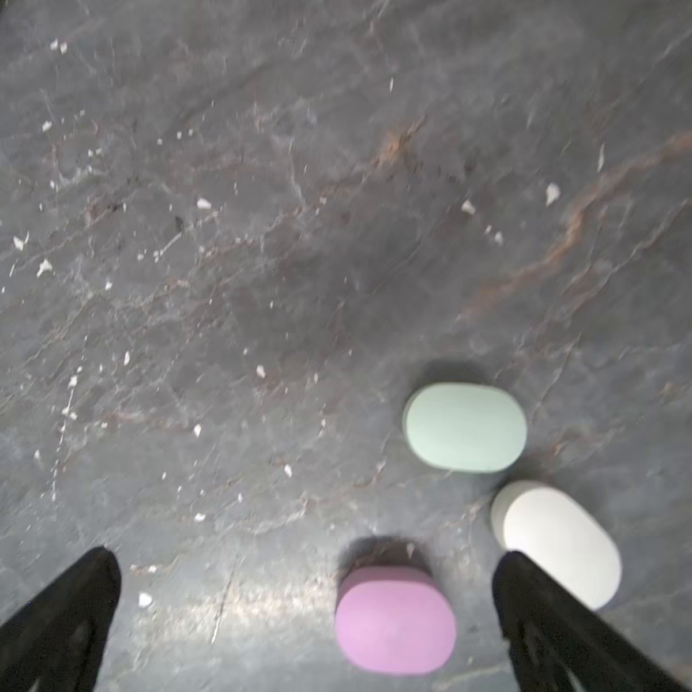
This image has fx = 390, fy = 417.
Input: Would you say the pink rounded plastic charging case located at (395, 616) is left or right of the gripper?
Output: Right.
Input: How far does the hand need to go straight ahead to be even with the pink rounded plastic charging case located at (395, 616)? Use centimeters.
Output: 5.5 cm.
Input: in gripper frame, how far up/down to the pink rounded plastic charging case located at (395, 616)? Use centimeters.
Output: Down: 11.3 cm.
